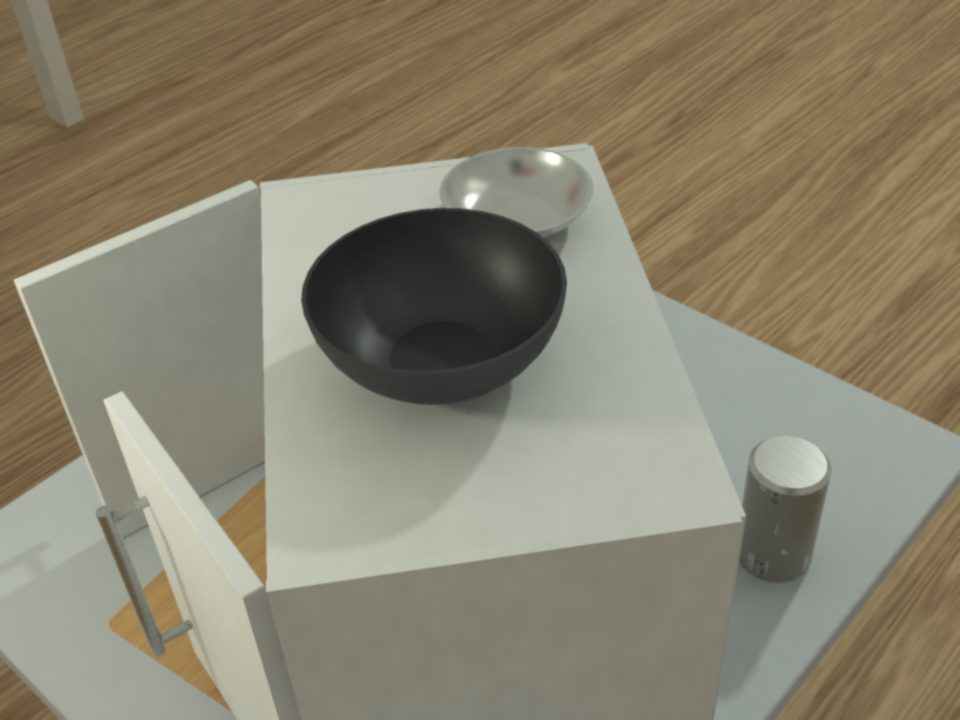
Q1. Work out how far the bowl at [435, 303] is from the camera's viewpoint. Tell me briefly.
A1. In this image, the depth of the bowl at [435, 303] is roughly 84.0 cm.

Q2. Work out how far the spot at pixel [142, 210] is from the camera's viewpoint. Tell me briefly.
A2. In this image, the depth of the spot at pixel [142, 210] is roughly 256.6 cm.

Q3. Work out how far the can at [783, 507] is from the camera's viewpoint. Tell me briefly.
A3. In this image, the depth of the can at [783, 507] is roughly 95.3 cm.

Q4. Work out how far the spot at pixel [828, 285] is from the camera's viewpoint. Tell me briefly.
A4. In this image, the depth of the spot at pixel [828, 285] is roughly 226.4 cm.

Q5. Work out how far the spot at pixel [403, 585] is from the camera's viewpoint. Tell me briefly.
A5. In this image, the depth of the spot at pixel [403, 585] is roughly 68.2 cm.

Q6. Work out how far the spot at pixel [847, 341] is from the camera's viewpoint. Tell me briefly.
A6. In this image, the depth of the spot at pixel [847, 341] is roughly 214.3 cm.

